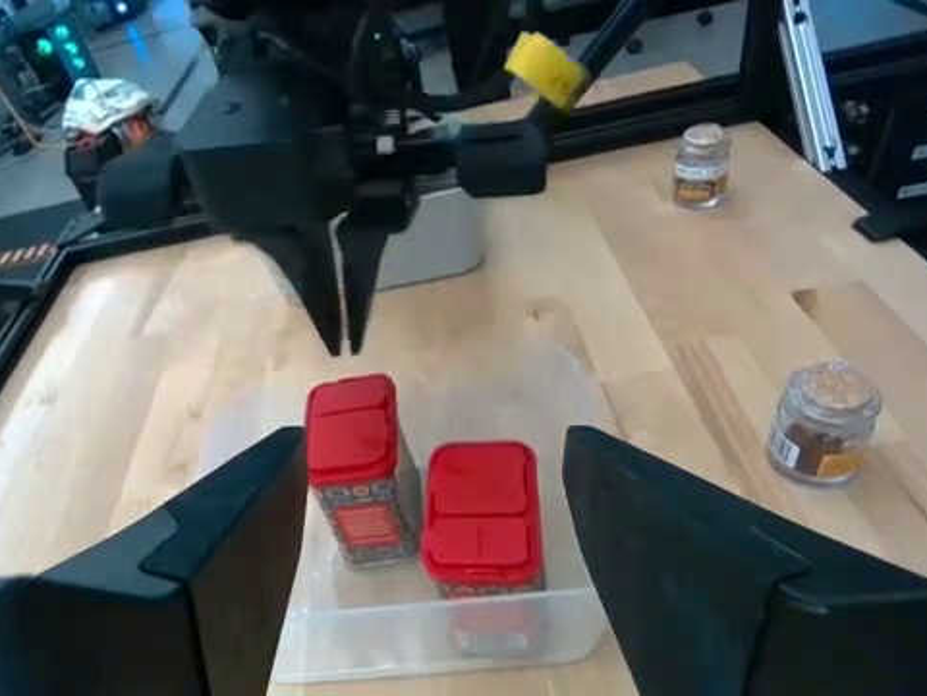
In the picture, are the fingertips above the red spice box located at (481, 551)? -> yes
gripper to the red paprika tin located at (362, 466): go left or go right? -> left
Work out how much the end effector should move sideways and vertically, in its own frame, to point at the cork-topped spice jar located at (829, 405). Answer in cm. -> 20.6 right and 6.8 down
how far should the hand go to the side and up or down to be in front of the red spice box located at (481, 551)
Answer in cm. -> 3.1 right and 10.0 down
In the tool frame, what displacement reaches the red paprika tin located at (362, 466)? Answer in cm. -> 1.6 left, 8.8 down and 15.0 forward
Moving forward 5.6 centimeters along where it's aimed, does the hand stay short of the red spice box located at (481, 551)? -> yes
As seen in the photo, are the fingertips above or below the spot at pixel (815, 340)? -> below
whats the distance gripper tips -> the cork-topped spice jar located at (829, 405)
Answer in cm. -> 27.7
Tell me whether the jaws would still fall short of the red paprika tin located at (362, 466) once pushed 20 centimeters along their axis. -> no
